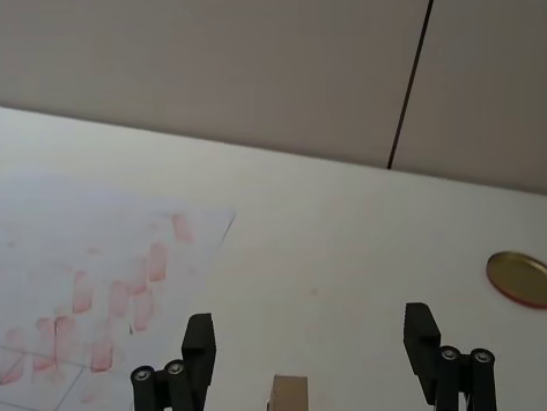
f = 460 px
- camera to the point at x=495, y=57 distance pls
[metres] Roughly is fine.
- It's 0.41 metres away.
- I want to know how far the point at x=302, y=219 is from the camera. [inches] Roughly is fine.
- Its depth is about 16 inches.
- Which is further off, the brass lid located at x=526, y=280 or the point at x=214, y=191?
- Farther: the point at x=214, y=191
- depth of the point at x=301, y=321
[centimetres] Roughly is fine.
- It's roughly 33 centimetres from the lens.
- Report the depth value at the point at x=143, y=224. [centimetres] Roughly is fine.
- Its depth is about 39 centimetres.
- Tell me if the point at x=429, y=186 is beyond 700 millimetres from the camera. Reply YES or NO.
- NO
